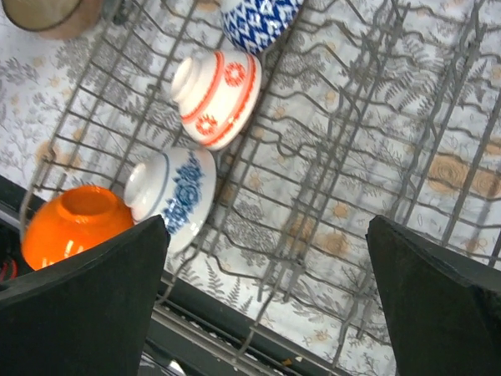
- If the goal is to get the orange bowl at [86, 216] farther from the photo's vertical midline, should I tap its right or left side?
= right
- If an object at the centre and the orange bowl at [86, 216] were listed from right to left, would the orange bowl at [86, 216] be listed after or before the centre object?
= after
